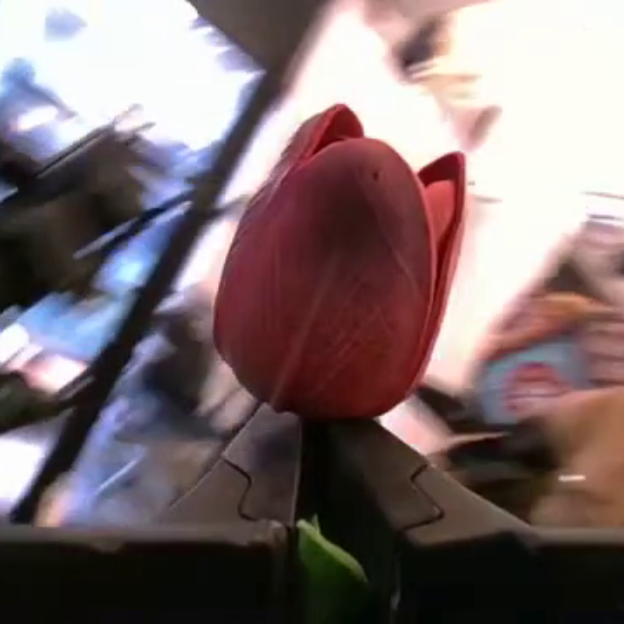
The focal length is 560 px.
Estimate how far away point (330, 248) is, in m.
0.09
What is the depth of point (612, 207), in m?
2.21
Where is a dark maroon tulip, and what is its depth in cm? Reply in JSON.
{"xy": [340, 260], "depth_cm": 8.9}
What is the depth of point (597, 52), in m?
2.15
